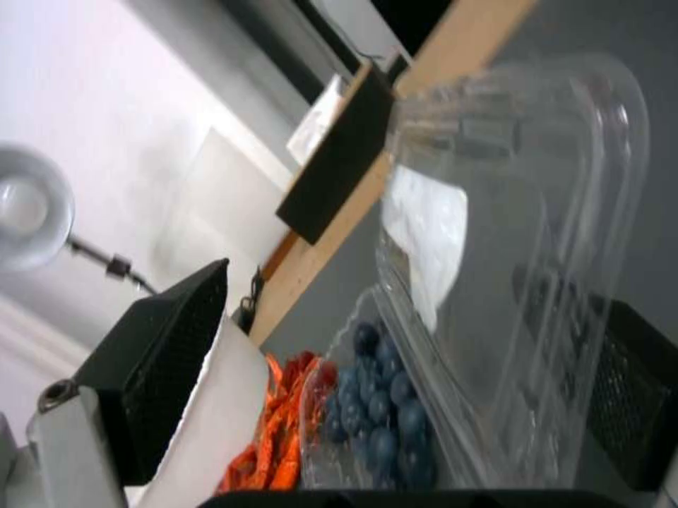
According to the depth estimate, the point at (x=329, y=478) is 25.6 cm from the camera.
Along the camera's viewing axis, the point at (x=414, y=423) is 19.3 cm out.
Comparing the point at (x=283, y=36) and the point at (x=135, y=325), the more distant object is the point at (x=283, y=36).
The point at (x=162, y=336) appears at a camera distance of 8.0 cm.
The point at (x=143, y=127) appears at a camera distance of 69.1 cm.
